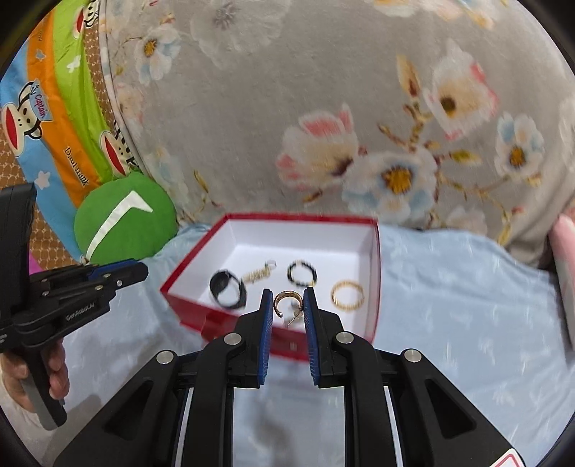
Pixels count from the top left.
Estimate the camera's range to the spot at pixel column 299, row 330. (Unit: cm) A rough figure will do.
24 centimeters
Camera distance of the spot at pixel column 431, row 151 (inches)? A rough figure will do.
14 inches
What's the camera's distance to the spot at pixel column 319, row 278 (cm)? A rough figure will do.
41 centimeters
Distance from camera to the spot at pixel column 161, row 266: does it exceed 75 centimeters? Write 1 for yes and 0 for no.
0
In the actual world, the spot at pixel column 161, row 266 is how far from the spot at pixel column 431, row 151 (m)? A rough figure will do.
0.67 meters
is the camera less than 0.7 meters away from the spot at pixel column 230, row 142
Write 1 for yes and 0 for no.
1
